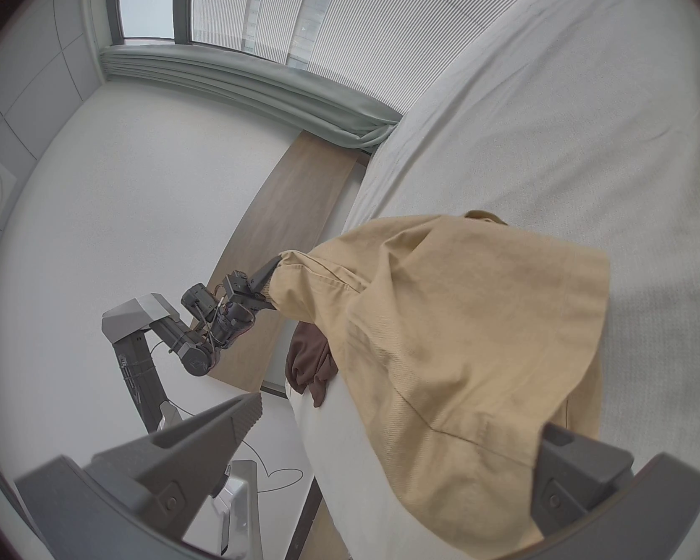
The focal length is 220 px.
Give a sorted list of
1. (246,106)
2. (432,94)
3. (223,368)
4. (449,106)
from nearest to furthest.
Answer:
(449,106)
(432,94)
(223,368)
(246,106)

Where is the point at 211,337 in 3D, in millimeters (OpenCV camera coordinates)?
(-272, 110, 378)

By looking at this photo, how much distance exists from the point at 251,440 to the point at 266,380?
0.317 metres

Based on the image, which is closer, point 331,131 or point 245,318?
point 245,318

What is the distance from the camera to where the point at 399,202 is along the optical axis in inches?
19.44

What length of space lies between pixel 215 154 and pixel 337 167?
718 millimetres

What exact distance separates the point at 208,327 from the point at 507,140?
0.578 m

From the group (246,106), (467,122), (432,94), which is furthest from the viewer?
(246,106)

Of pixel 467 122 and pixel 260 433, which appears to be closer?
pixel 467 122

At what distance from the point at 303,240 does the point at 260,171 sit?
49.7cm

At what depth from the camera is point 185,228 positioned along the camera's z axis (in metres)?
0.919

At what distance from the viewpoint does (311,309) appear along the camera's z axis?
0.284 m

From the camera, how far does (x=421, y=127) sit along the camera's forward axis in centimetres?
59.6

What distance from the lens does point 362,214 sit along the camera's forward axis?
0.810 metres

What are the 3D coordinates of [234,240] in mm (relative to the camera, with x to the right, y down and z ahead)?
(-549, -191, 964)

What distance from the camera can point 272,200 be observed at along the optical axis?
105.3 centimetres

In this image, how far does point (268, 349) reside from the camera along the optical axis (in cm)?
90.1

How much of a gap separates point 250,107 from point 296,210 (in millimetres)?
823

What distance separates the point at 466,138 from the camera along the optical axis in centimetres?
30.9

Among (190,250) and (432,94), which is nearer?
(432,94)

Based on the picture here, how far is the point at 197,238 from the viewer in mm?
931

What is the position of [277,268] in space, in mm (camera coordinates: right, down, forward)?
(-114, -19, 335)

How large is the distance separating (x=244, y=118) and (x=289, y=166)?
537 millimetres
